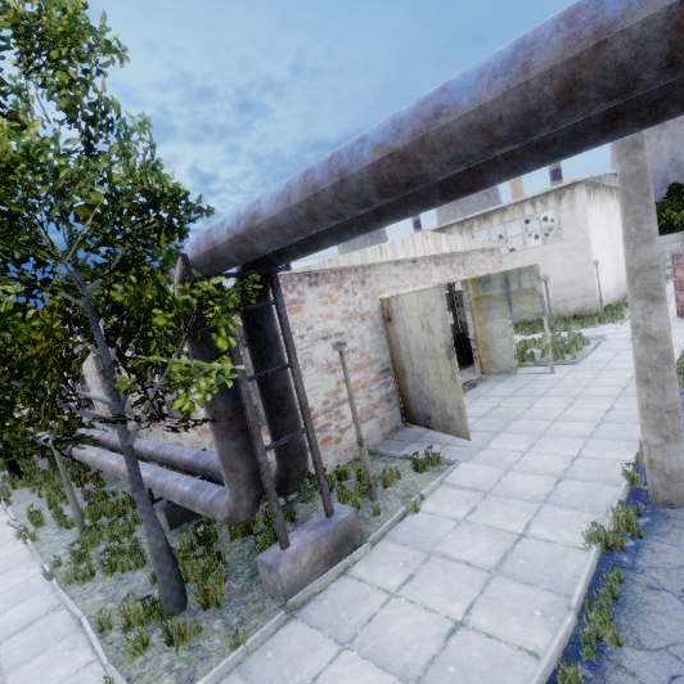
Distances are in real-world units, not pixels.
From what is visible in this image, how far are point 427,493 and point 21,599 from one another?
795 centimetres

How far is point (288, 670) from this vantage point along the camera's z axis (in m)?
4.62

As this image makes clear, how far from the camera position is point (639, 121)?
3099 mm

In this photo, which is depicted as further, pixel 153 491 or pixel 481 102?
pixel 153 491

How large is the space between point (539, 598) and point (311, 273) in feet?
26.3

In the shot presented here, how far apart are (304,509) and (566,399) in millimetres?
8257

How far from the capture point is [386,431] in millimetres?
11903

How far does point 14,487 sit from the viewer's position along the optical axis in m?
14.9

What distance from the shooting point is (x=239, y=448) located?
623cm

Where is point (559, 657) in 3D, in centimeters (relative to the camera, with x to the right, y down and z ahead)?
(227, 330, 410)

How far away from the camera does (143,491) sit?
6021 mm

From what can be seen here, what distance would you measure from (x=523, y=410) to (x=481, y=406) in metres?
1.43

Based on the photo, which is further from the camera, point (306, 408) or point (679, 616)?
point (306, 408)

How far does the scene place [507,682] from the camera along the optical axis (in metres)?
3.95

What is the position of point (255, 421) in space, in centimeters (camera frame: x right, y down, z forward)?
(-127, 118, 597)

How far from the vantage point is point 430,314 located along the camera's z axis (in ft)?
33.9

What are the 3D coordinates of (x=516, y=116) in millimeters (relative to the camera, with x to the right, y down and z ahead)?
(1065, -1367, 2619)

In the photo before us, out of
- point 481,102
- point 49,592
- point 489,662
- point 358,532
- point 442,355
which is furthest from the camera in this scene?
point 442,355

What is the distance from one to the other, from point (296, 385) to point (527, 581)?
424 centimetres

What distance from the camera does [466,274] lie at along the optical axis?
1614cm

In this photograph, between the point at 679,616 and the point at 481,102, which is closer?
the point at 481,102

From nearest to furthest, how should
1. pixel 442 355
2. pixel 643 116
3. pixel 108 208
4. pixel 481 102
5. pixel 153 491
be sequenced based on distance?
pixel 481 102
pixel 643 116
pixel 108 208
pixel 153 491
pixel 442 355

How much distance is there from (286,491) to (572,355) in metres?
14.4
